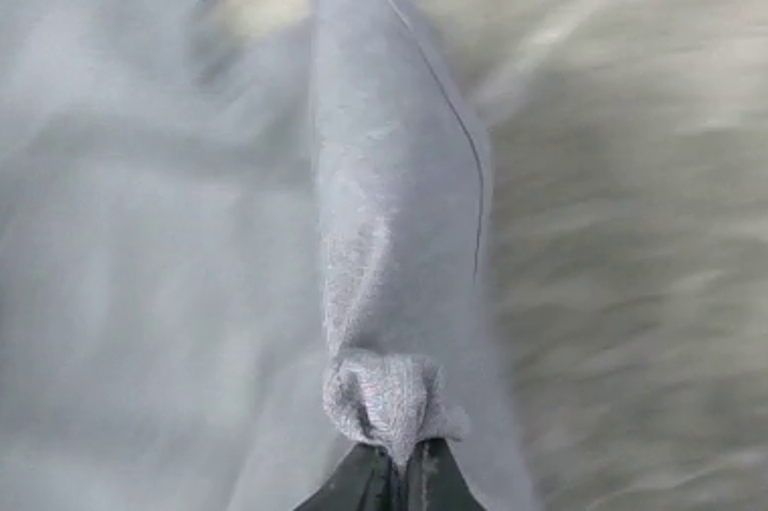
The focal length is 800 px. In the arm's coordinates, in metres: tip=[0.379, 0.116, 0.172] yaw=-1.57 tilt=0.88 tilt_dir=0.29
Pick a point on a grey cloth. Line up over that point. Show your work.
Grey cloth: pixel (45, 192)
Where the gripper would land: (563, 375)
Error right in the picture ≈ -0.242 m
Error up in the picture ≈ 0.081 m
Picture right, in the arm's axes = (cos(yaw), sin(yaw)) = (cos(-1.57), sin(-1.57)) = (0.001, -1.000)
Picture up, in the arm's axes = (-sin(yaw), cos(yaw)) = (1.000, 0.001)
Move = error right × picture right + error up × picture up = -0.242 × (0.001, -1.000) + 0.081 × (1.000, 0.001) = (0.081, 0.242) m
New position = tip + move = (0.379, 0.116) + (0.081, 0.242) = (0.460, 0.358) m
Distance to move = √(0.081² + 0.242²) = 0.255 m
Lined up before moving (within 0.02 m)? 0.255 ≥ 0.02, so no
